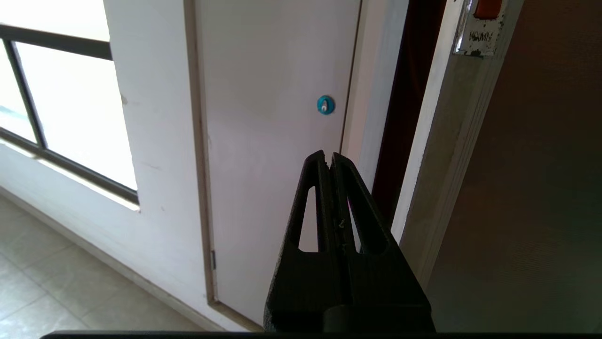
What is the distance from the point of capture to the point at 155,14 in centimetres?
97.3

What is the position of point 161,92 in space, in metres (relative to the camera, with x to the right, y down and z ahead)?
(-0.506, -0.280, 1.086)

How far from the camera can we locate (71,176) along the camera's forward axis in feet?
5.610

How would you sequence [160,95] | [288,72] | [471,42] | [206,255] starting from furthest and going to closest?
[206,255] > [160,95] > [288,72] > [471,42]

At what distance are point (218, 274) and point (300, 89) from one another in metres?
0.948

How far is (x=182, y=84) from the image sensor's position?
1.021m

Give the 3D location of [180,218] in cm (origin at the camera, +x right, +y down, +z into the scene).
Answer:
(-52.3, 20.4, 130.4)

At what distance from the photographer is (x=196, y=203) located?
121.5 cm

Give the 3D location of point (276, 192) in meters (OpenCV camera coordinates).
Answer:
(-0.091, 0.074, 1.029)

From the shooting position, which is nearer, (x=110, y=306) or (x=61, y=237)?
(x=110, y=306)

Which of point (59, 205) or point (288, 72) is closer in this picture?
point (288, 72)

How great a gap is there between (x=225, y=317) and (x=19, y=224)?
183.6 cm

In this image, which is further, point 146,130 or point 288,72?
point 146,130

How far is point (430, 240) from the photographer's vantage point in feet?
0.749

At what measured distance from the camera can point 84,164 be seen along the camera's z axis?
5.693ft

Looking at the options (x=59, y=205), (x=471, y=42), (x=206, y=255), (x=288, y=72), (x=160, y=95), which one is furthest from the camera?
(x=59, y=205)

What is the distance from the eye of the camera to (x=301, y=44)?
2.619 feet

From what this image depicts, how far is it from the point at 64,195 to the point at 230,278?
1.272 m

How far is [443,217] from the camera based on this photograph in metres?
0.221

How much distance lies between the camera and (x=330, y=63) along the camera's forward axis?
2.549ft

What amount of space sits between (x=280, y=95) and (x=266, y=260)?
639 mm

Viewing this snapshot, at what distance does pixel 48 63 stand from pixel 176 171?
102.0 centimetres

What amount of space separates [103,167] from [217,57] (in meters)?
1.115
